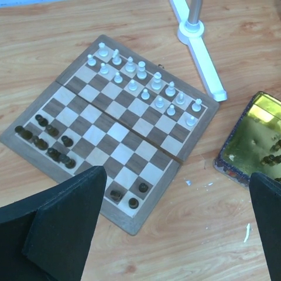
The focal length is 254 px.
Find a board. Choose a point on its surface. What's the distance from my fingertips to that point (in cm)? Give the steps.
Where the fingertips would meet: at (176, 174), depth: about 14.9 cm
Board: at (106, 125), depth: about 45.7 cm
Ahead = object depth - fingertip depth = 45.7 - 14.9 = 30.8 cm
Right of the fingertips: about -12.8 cm
Down from the fingertips: about -4.9 cm
Straight-line distance = sqrt(ahead^2 + right^2 + down^2) = sqrt(30.8^2 + (-12.8)^2 + (-4.9)^2) = 33.7 cm
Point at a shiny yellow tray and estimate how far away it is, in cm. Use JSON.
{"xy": [229, 167], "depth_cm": 43.7}
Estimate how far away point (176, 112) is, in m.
0.483
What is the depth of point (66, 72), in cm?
48.5
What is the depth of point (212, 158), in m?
0.489
